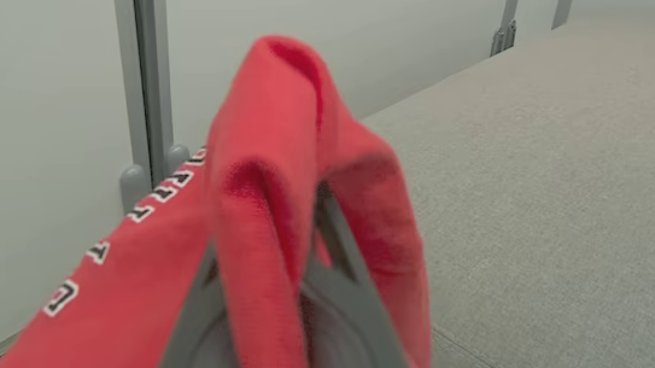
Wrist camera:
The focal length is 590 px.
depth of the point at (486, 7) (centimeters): 144
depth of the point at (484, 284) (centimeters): 47
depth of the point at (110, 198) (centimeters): 79
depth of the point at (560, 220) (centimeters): 52
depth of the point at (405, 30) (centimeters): 121
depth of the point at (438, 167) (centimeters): 59
